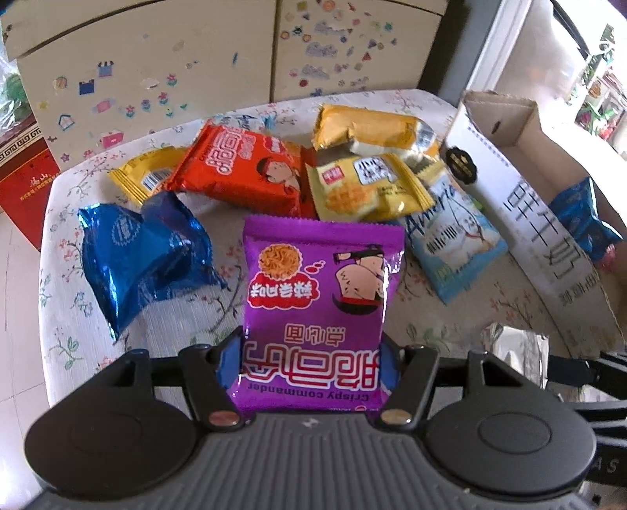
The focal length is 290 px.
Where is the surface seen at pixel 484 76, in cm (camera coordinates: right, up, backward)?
(28.8, 30.6, -34.4)

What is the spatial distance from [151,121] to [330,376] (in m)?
0.299

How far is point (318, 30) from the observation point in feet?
0.831

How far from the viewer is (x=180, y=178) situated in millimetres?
173

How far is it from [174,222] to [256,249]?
0.055 metres

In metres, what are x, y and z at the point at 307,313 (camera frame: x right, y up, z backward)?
(-0.001, -0.021, -0.121)

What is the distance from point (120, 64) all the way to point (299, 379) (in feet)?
0.974

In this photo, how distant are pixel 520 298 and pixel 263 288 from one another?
20.7cm

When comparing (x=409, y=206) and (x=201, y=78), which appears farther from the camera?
(x=201, y=78)

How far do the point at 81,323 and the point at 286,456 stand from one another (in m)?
0.177

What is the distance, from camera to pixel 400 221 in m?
0.199

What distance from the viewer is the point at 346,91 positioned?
356 millimetres

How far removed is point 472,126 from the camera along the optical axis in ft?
0.678

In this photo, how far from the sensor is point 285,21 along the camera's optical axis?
0.229 meters

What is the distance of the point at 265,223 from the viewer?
13.9cm

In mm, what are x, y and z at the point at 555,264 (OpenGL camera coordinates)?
(199, -2, -175)

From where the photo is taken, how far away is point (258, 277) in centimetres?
13.2

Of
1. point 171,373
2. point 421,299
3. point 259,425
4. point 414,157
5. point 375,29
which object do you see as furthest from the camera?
point 375,29

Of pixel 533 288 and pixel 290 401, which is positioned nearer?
pixel 290 401

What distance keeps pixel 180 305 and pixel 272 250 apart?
0.245 ft

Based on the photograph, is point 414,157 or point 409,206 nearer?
point 409,206

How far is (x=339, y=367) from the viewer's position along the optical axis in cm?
11.3

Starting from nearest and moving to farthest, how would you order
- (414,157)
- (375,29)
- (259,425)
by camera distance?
1. (259,425)
2. (414,157)
3. (375,29)
